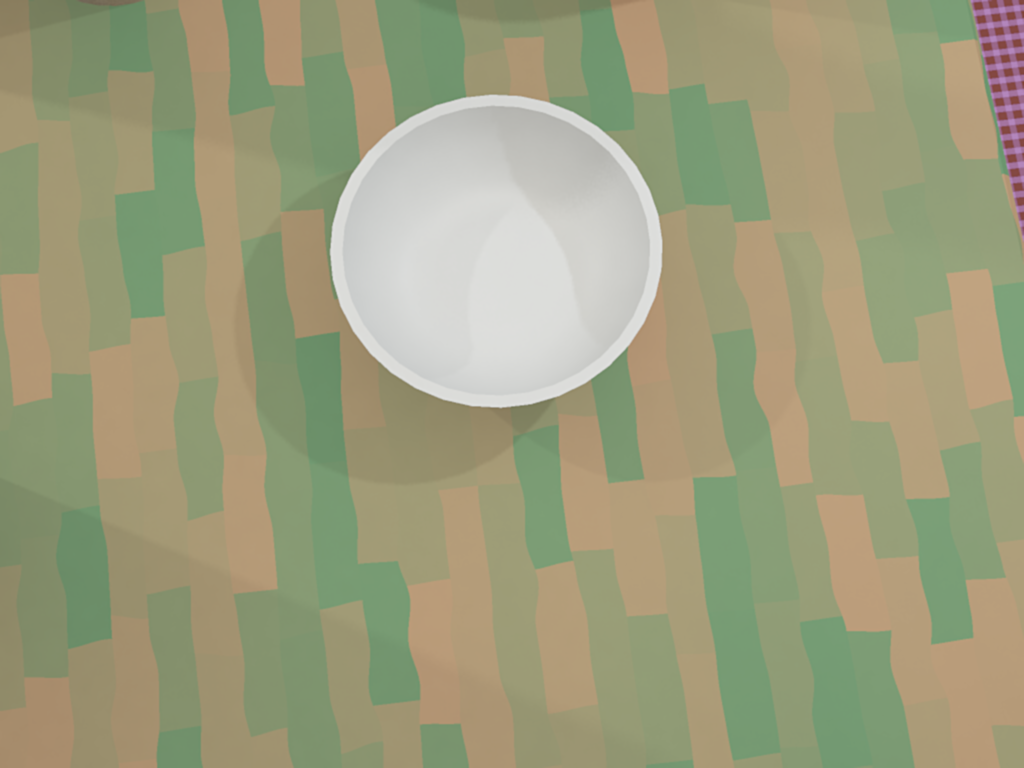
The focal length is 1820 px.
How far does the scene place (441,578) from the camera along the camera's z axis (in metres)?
0.46

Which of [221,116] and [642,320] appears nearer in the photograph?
[642,320]

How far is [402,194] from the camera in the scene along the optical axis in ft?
1.56

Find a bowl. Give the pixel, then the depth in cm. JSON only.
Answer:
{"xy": [496, 251], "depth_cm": 48.0}

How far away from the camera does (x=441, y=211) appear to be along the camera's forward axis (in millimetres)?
482

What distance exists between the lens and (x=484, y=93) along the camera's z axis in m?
0.50

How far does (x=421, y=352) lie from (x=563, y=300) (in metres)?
0.04

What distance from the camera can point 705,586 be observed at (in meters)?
0.46

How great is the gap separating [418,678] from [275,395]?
83mm

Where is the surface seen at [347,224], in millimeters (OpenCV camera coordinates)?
(-42, -41, 461)

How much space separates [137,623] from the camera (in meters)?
0.46

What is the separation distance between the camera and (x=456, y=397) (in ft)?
1.47

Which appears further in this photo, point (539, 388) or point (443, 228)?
point (443, 228)

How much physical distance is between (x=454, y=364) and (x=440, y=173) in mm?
52

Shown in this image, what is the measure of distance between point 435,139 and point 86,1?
11.1 cm

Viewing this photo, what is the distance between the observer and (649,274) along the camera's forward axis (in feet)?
1.50

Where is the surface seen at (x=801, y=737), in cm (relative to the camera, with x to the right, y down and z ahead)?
(7.2, 8.7, 44.9)
